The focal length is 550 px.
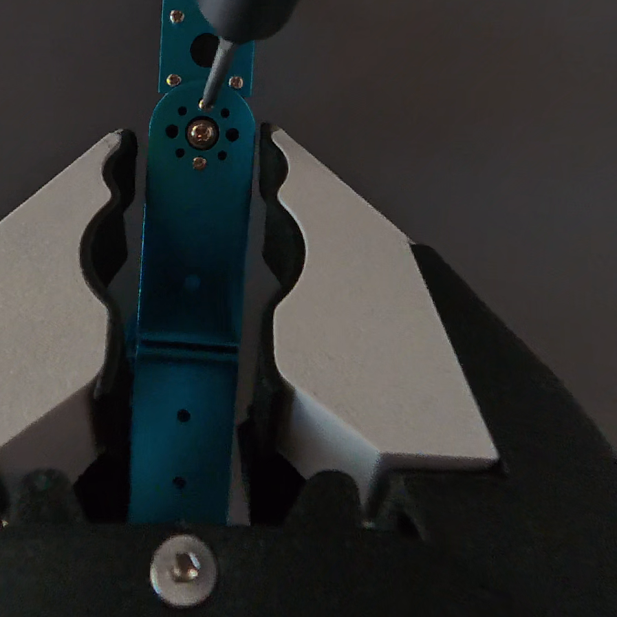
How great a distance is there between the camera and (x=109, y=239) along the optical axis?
0.324 ft

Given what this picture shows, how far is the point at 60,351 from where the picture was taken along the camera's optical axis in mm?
74

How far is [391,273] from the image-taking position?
0.09 meters

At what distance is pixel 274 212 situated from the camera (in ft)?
0.35

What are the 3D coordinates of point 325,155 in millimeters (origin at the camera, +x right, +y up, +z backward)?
(6, 56, -197)

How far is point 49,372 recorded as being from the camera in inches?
2.81

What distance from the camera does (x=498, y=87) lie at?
0.640ft

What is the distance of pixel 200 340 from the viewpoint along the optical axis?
13.4 cm

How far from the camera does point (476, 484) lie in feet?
0.23

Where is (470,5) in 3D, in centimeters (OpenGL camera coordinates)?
(5.4, 10.2, -18.1)

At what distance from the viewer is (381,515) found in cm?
7.5

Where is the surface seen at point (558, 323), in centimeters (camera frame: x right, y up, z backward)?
(9.2, -0.1, -24.0)

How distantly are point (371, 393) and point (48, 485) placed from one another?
40 mm
